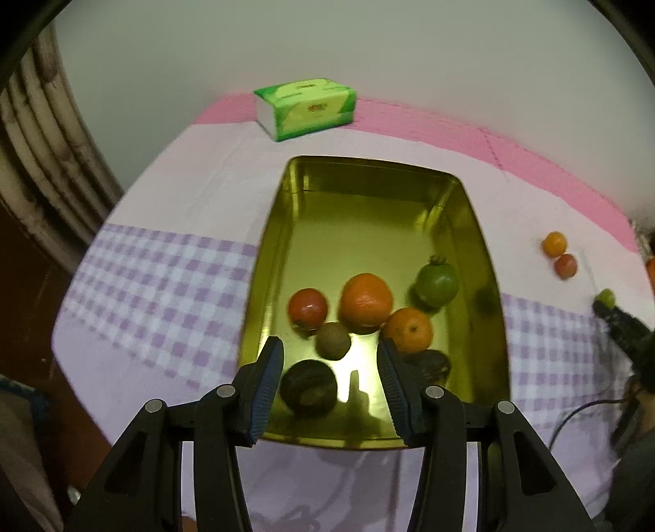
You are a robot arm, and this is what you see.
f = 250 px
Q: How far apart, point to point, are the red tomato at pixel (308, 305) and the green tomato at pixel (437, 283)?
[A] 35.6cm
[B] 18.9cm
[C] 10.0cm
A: C
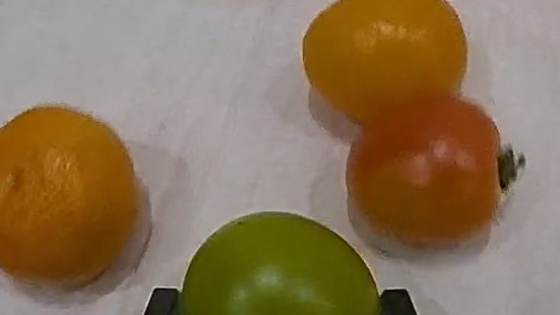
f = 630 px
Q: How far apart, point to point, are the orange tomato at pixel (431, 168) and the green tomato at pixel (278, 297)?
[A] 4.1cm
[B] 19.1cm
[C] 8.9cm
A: A
